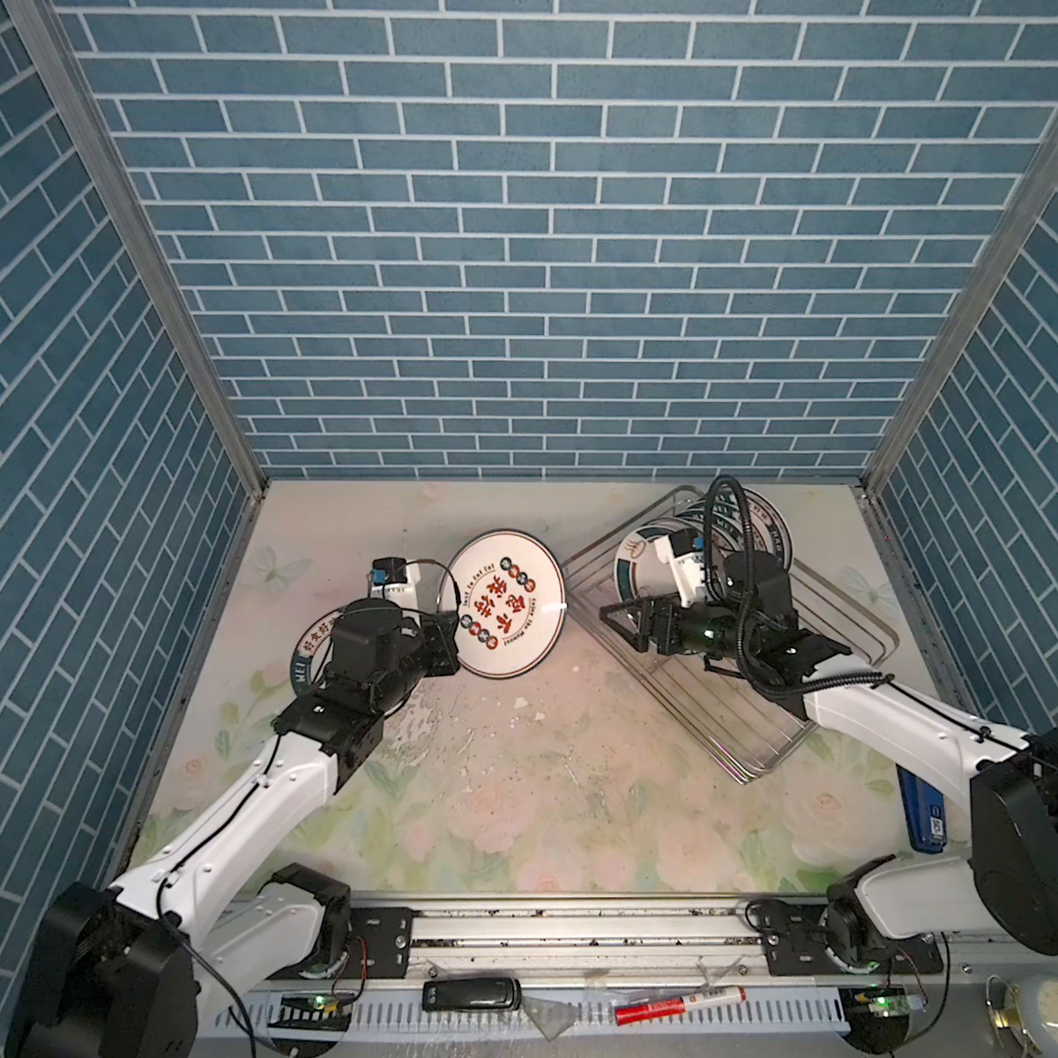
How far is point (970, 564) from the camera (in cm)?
100.9
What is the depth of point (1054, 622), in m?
0.843
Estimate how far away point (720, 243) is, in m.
0.919
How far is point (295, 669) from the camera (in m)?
0.953
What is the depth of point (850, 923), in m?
0.661
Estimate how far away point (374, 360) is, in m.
1.067
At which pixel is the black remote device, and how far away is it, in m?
(458, 994), 0.751 m
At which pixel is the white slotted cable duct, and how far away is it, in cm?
(369, 1018), 70.9 cm
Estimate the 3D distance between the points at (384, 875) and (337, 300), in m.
0.809
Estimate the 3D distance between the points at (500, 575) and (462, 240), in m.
0.476
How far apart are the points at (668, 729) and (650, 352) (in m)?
0.589
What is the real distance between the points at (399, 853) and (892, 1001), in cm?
59.0
